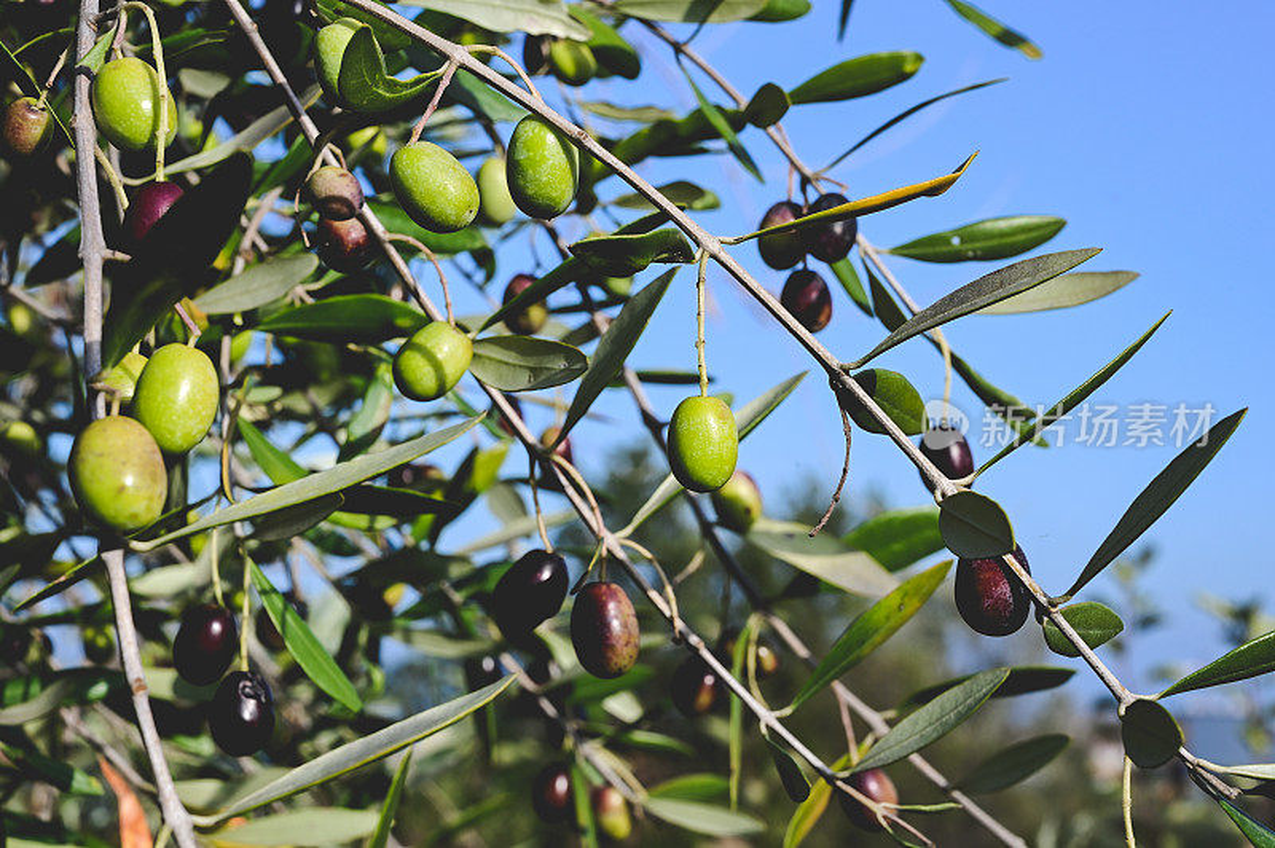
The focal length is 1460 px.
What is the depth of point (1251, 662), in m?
0.27
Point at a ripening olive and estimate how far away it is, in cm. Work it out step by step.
Position in the image: (118, 474)
Edges: (99, 420), (137, 528)
Size in pixels = √((137 − 99)² + (528 − 420)²) = 114 px
Actual size ≈ 2.0 cm
Distance = focal length × actual size / size in pixels = 1460 × 2.0 / 114 = 25.6 cm
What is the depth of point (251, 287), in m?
0.34
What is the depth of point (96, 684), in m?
0.41
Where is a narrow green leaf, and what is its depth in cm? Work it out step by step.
Position in the image: (321, 482)
Edges: (136, 549), (477, 421)
Size in pixels = √((477 − 136)² + (549 − 421)²) = 364 px
Actual size ≈ 6.6 cm
Distance = focal length × actual size / size in pixels = 1460 × 6.6 / 364 = 26.5 cm
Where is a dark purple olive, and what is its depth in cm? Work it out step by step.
Position in the image: (604, 630)
Edges: (600, 581), (609, 678)
Size in pixels = √((609 − 600)² + (678 − 581)²) = 97 px
Actual size ≈ 2.2 cm
Distance = focal length × actual size / size in pixels = 1460 × 2.2 / 97 = 33.1 cm
